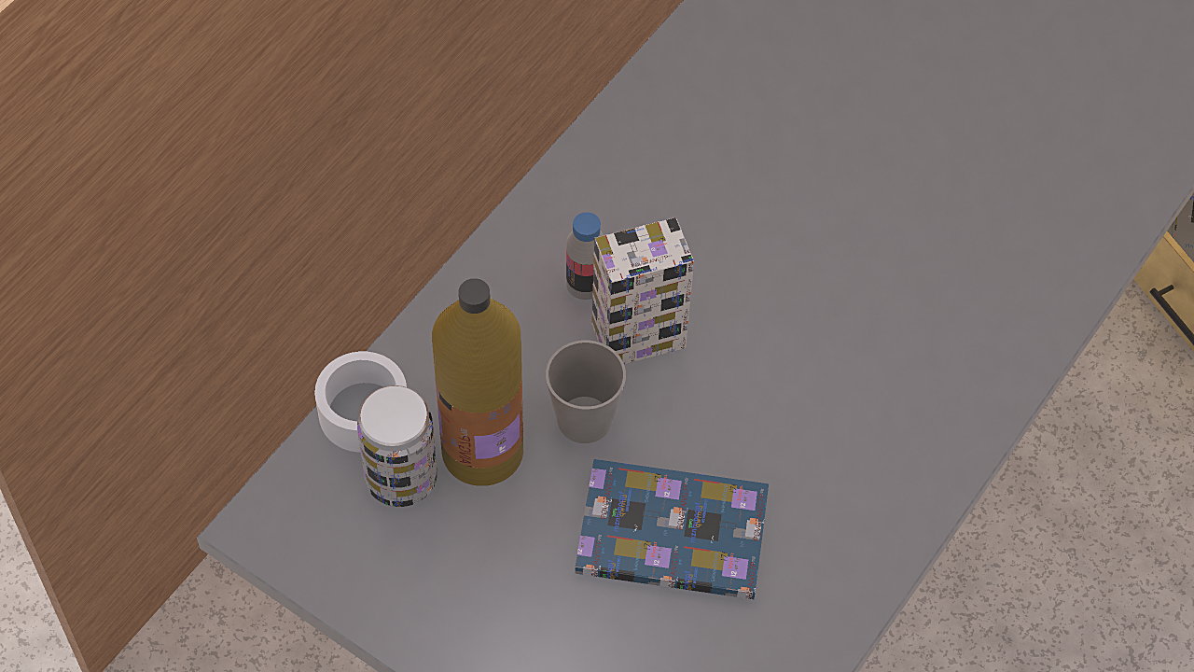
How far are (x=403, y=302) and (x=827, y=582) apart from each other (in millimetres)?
1197

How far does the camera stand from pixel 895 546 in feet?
7.65

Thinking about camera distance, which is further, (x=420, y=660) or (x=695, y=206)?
(x=695, y=206)

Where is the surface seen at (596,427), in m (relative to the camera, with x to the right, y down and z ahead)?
(0.000, 0.097, 2.356)

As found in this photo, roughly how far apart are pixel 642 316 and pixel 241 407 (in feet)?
2.84

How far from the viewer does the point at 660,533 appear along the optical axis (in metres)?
2.32

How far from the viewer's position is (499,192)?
343.4 centimetres

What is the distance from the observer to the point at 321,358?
10.456 feet

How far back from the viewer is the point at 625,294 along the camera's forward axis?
2323 mm

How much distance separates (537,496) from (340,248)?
805 millimetres

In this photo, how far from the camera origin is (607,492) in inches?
92.21

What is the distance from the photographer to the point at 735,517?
2329mm

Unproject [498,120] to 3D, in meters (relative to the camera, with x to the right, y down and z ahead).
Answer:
(-0.146, -0.318, 3.285)

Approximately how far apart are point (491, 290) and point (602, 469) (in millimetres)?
267

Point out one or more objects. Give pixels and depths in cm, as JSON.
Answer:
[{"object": "jar", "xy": [397, 446], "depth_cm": 223.7}, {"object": "bottle", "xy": [581, 255], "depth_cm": 241.7}]

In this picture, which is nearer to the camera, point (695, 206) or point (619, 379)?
point (619, 379)

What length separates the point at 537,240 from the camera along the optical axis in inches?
99.61

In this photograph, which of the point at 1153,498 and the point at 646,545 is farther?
the point at 1153,498
